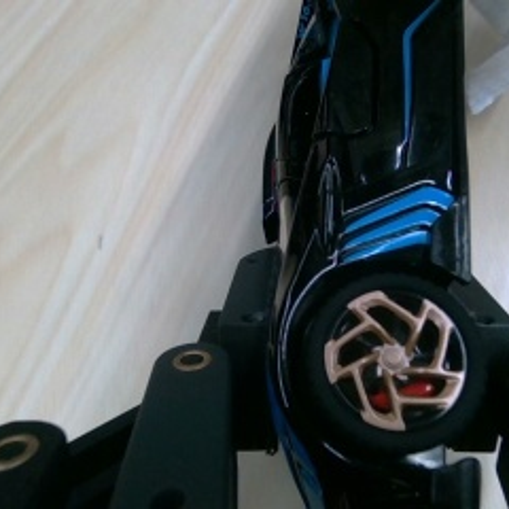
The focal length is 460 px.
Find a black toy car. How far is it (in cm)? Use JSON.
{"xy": [376, 372], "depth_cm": 6.9}
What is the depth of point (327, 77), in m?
0.083
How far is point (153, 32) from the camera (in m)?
0.170
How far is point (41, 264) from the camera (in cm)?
13.6
